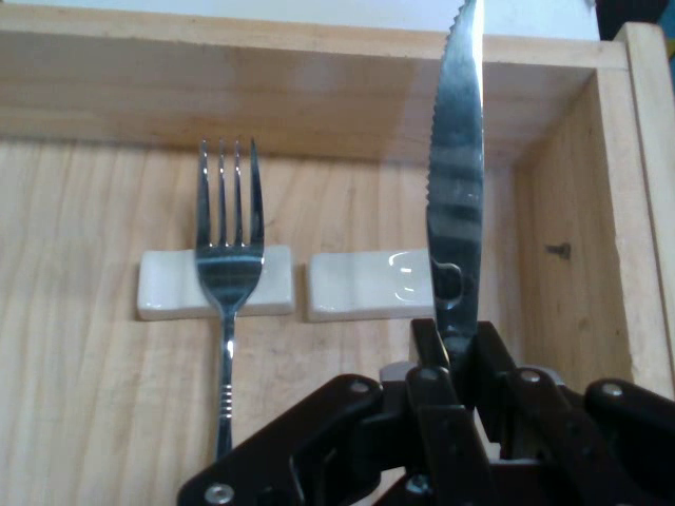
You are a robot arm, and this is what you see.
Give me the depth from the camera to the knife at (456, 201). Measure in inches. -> 6.5 inches
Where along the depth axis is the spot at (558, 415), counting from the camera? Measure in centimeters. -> 11.6 centimeters
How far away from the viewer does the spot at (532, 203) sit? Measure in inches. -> 13.9 inches
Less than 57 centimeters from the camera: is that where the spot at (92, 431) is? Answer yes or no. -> yes
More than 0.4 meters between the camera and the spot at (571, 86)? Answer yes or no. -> no
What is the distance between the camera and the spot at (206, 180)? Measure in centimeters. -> 32.5 centimeters
